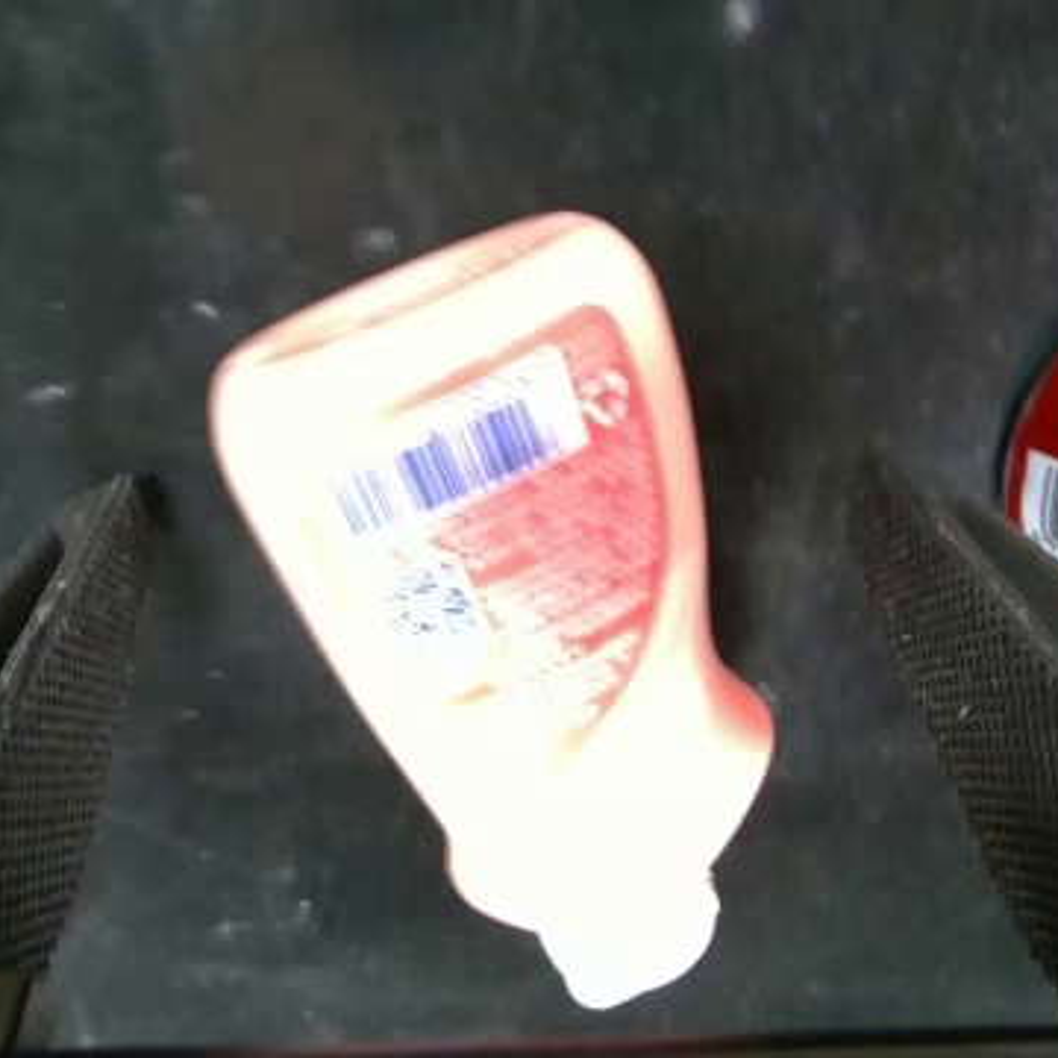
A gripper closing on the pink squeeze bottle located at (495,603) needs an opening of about 4.9 cm.
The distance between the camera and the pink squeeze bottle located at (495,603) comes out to 11.6 cm.
